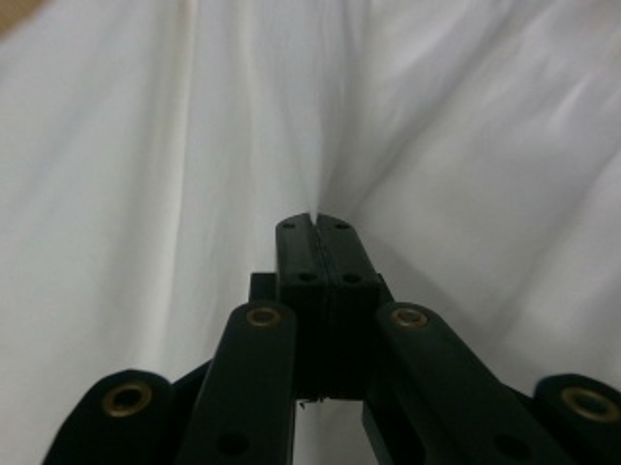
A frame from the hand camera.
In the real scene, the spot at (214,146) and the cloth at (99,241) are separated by 2.4in, point to point.
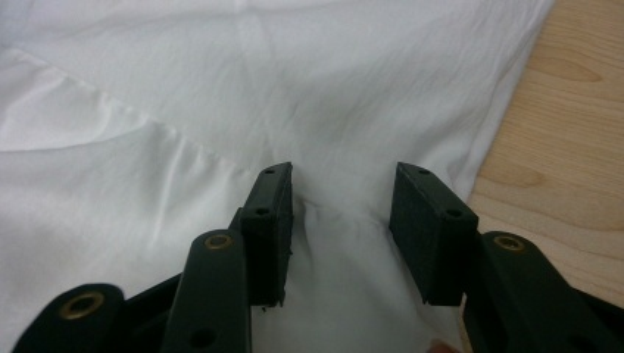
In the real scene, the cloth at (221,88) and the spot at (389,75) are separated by 2.6in, point to point.
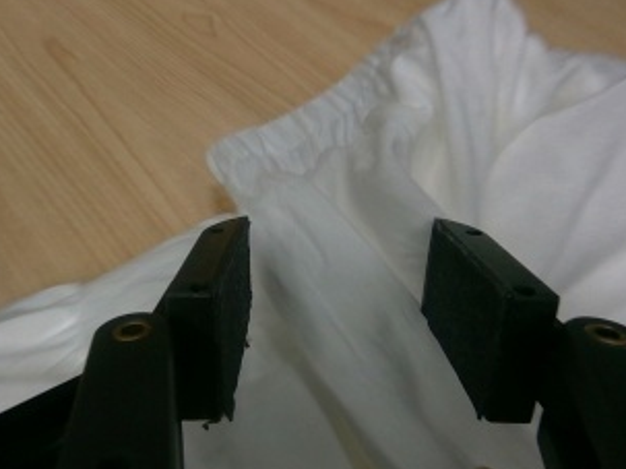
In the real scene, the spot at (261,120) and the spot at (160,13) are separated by 3.2in, point to point.
